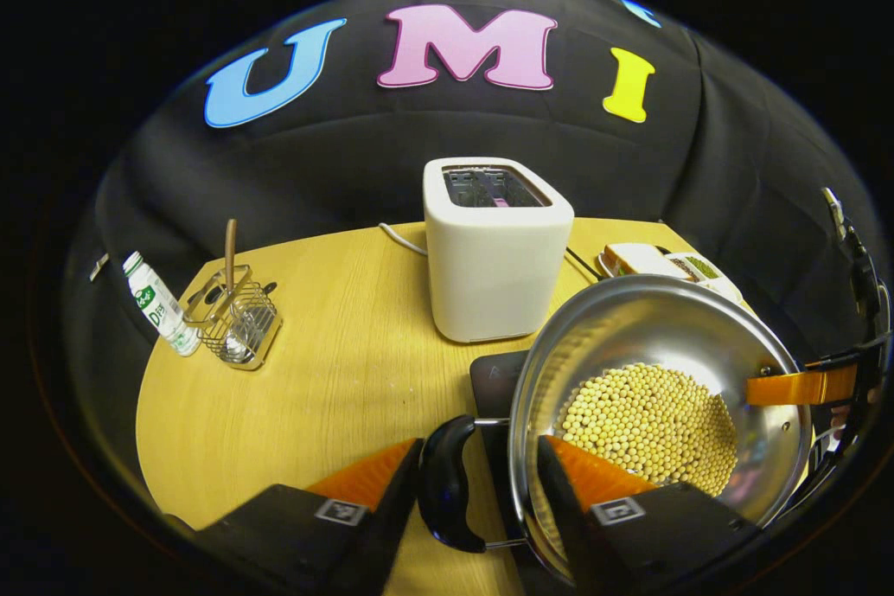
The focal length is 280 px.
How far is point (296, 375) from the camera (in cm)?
26.4
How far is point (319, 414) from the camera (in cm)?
23.7
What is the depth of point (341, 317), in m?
0.331
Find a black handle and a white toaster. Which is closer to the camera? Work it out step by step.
Black handle: pixel (443, 478), depth ≈ 10.0 cm
White toaster: pixel (497, 213), depth ≈ 18.9 cm
Compare the depths: 10.0 < 18.9
Answer: black handle
